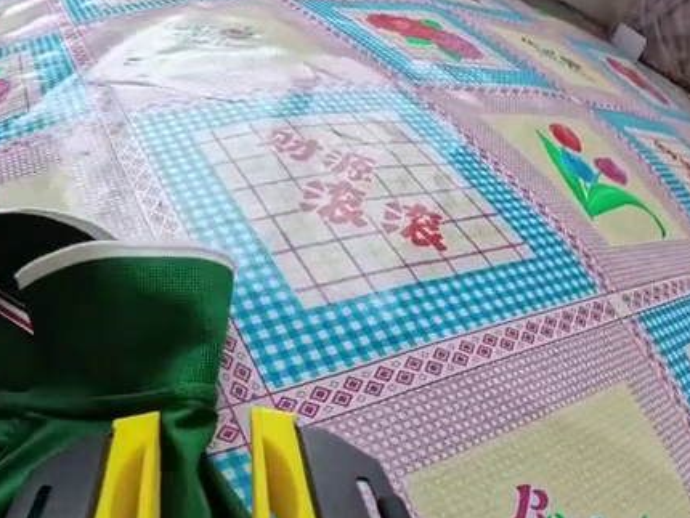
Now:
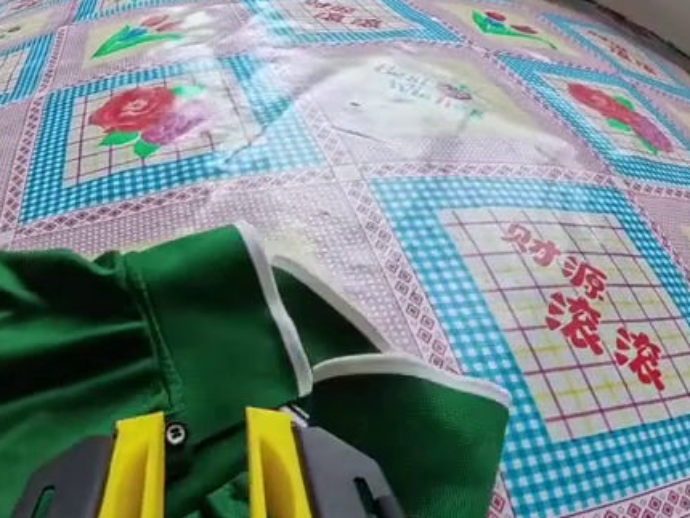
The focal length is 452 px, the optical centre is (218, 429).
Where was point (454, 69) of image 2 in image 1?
[244, 15]
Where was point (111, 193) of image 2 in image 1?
out of view
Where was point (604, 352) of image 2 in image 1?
[368, 224]
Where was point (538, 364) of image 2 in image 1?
[288, 243]
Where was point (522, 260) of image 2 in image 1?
[278, 159]
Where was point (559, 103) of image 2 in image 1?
[352, 30]
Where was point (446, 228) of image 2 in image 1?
[201, 145]
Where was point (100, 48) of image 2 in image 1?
out of view
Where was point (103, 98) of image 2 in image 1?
out of view
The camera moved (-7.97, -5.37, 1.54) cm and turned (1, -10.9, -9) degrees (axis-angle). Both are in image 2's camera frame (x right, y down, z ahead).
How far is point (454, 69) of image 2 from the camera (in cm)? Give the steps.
In image 1: (244, 15)
Lens distortion: too large to triangulate
Estimated depth ~ 35.2 cm
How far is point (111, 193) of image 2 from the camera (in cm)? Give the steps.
In image 1: out of view, so can't triangulate
Estimated depth ~ 31.5 cm
